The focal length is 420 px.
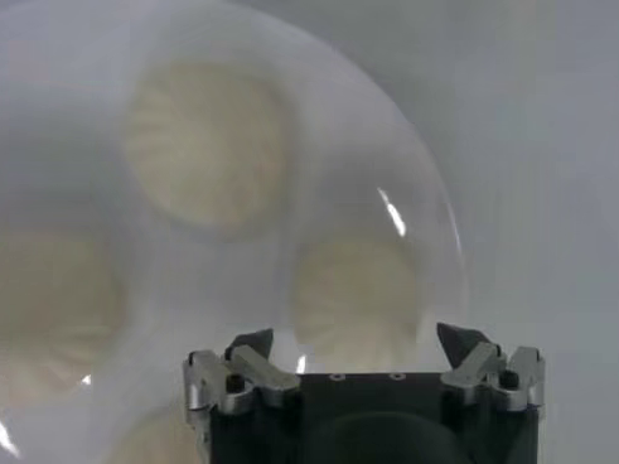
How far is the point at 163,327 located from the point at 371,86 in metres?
0.181

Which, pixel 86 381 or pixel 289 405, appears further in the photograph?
pixel 86 381

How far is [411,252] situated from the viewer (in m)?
0.261

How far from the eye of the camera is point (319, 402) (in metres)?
0.147

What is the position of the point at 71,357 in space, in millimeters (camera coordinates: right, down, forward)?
(-120, 63, 216)

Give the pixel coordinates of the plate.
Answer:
(431,202)

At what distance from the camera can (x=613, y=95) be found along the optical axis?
0.315m

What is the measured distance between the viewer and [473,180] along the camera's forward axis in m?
0.280

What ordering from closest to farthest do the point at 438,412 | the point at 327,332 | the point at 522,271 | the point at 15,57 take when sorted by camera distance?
the point at 438,412 → the point at 15,57 → the point at 327,332 → the point at 522,271

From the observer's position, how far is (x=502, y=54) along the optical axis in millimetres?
286

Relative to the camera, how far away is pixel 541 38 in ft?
0.968

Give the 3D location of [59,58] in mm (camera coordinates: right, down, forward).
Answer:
(-117, -82, 205)

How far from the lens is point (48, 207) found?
21.0 cm

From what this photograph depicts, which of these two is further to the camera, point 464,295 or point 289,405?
point 464,295

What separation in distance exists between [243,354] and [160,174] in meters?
0.108

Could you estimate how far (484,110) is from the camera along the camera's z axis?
0.283m

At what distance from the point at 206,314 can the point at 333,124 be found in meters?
0.129

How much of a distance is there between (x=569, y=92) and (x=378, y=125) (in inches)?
6.73
